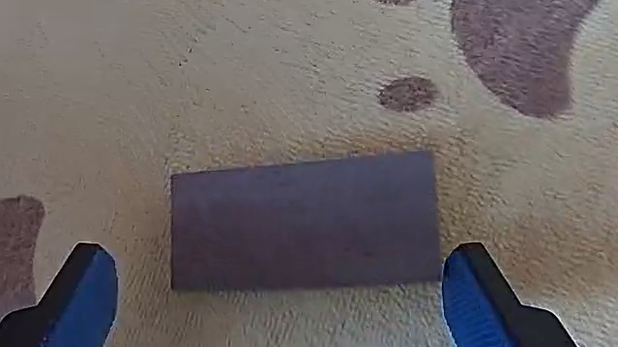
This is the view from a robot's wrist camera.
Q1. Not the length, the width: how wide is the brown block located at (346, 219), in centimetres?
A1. 2.9 centimetres

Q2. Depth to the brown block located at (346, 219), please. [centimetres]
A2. Roughly 13.1 centimetres.

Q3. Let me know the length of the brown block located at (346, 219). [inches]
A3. It comes to about 2.5 inches.

